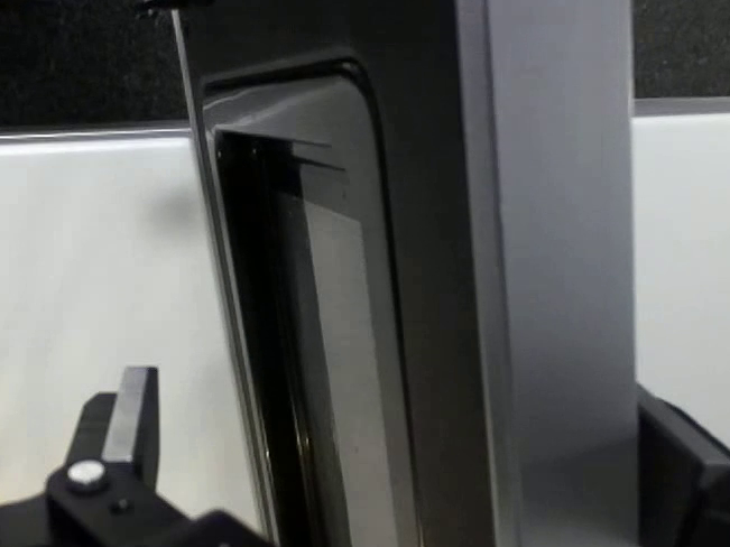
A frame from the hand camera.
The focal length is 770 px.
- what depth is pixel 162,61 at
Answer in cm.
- 122.5 centimeters
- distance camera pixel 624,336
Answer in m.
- 0.134 meters
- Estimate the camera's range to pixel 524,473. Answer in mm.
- 132 millimeters
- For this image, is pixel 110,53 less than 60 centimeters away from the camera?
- No
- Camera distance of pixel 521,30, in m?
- 0.119 meters
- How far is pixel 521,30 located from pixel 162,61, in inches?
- 47.3 inches
